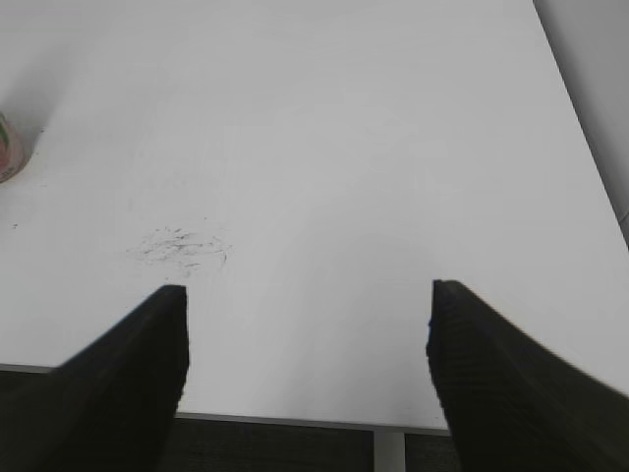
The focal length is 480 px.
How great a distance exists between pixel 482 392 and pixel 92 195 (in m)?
0.423

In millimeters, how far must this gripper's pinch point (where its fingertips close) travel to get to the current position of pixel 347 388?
237

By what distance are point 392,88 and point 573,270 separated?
0.866 ft

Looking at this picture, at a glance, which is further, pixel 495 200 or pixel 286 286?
pixel 495 200

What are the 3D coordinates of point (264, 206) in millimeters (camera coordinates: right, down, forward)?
(-47, -11, 434)

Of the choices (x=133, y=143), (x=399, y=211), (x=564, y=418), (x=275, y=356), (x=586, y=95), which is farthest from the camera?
(x=586, y=95)

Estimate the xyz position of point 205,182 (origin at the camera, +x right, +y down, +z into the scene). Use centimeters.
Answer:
(-10.4, -3.3, 45.0)

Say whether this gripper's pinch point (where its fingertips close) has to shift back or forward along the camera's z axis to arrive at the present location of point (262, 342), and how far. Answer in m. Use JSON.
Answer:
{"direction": "forward", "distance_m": 0.236}

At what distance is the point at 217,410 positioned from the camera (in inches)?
12.93

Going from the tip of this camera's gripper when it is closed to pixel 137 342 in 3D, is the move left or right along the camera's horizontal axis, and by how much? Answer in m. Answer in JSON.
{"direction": "left", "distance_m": 0.032}

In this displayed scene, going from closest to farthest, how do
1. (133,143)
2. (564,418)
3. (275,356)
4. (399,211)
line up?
(564,418), (275,356), (399,211), (133,143)

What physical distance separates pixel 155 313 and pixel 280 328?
272 millimetres

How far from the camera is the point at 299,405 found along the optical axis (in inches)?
13.02

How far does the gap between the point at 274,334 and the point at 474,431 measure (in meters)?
0.277

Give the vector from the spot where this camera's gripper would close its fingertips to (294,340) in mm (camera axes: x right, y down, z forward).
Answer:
(-16, 65, 237)

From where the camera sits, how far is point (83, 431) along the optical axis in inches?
2.66

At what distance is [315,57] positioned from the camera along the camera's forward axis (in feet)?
1.867

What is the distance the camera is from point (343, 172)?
45.9 cm

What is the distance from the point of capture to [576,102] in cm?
55.5

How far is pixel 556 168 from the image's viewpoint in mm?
464

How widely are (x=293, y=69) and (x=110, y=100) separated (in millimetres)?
201

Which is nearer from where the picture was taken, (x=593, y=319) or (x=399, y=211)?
(x=593, y=319)

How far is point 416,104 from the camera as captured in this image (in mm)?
520

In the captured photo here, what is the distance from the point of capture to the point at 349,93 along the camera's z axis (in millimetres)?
529

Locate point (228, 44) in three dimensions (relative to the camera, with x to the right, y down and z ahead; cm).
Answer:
(-10.7, -20.8, 58.2)

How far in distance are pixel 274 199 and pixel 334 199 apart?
55 millimetres
